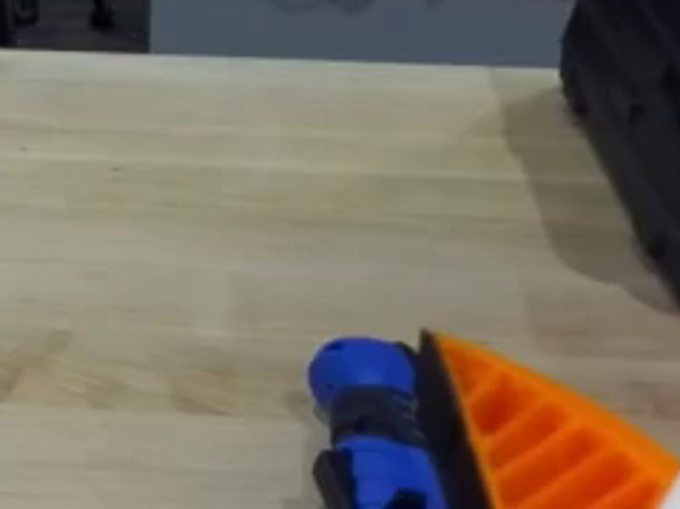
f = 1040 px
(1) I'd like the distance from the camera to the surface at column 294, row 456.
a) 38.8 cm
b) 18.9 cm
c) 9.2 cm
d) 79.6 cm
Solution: a
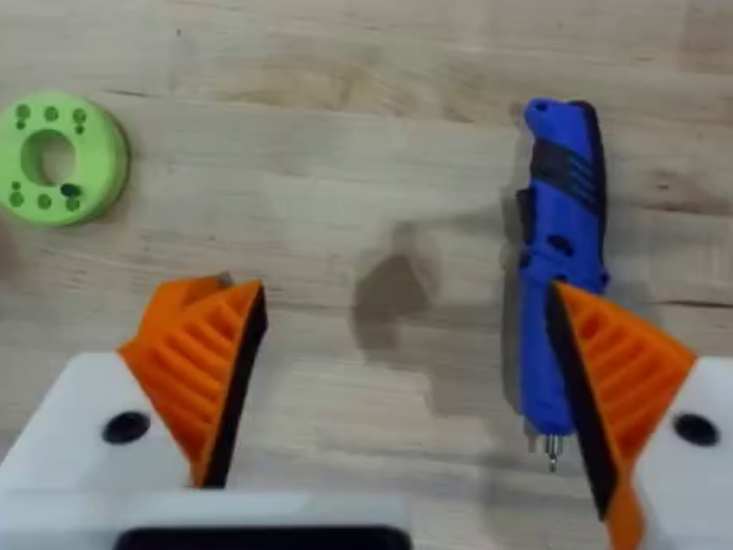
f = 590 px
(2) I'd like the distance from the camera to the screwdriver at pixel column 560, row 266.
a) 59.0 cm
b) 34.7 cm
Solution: b
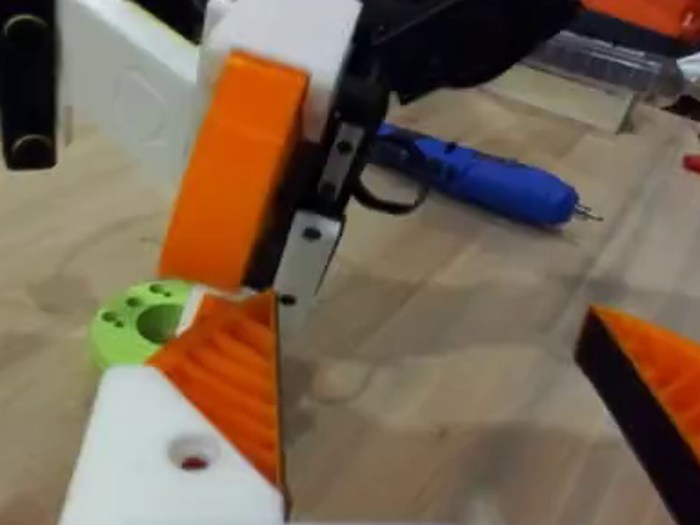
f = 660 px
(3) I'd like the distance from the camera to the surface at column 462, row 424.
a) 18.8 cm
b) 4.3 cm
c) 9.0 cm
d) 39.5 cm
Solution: d
